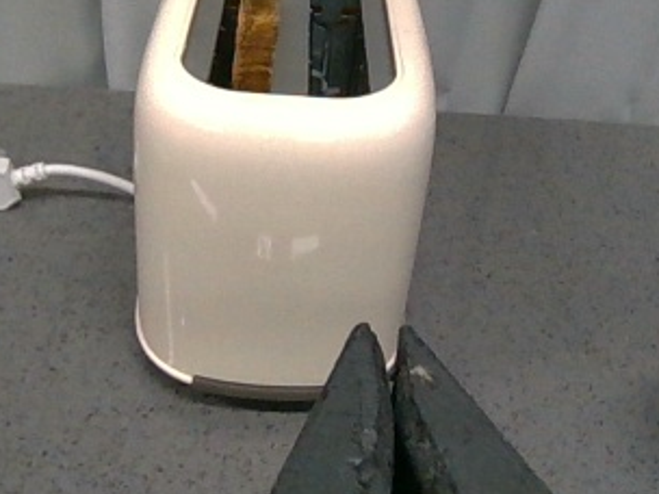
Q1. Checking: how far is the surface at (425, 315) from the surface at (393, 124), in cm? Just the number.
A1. 17.4

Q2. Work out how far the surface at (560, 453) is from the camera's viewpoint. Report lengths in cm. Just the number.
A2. 42.3

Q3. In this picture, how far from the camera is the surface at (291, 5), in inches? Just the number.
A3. 16.3

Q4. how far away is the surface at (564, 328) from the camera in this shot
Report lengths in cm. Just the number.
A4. 49.1

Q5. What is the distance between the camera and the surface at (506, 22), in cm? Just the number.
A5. 62.7

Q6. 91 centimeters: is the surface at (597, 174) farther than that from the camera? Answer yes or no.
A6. no

